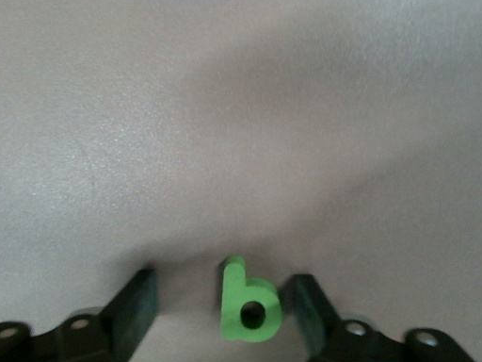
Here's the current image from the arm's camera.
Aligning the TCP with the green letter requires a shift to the right.
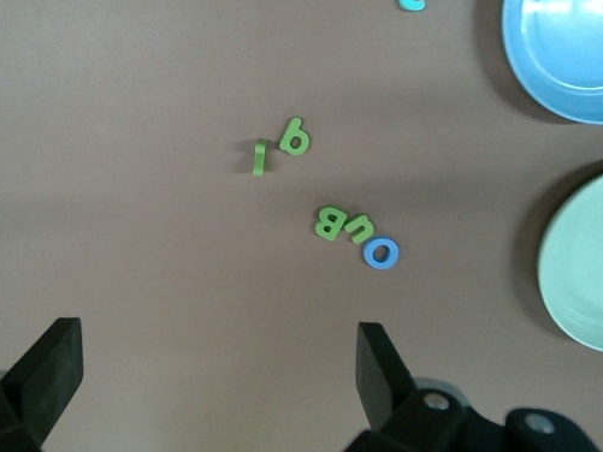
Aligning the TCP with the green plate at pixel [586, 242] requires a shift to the right.
